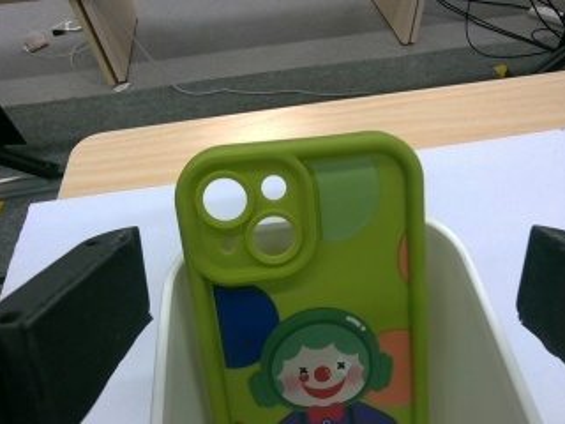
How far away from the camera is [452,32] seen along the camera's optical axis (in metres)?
1.673

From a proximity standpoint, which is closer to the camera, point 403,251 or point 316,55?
point 403,251

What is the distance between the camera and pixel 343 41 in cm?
168.2

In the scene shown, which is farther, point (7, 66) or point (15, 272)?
point (7, 66)

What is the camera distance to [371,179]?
11.8cm

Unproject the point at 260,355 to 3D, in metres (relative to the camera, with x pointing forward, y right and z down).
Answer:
(0.130, -0.007, 0.049)

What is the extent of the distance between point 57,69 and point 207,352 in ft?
6.209

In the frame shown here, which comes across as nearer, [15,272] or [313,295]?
[313,295]

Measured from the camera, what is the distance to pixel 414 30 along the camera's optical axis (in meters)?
1.578

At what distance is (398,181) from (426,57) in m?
1.671

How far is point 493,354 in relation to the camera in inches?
4.15

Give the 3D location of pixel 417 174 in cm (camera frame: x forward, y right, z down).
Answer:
(11.6, 4.2, -1.2)

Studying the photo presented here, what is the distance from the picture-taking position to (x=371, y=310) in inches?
5.02

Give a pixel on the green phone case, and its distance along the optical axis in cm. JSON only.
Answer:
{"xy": [316, 292], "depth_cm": 12.6}

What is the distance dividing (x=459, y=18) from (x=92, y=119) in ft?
5.450

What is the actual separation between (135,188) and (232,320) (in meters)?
0.217

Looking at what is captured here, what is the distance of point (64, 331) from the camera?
6.3cm

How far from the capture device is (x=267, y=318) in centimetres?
12.8
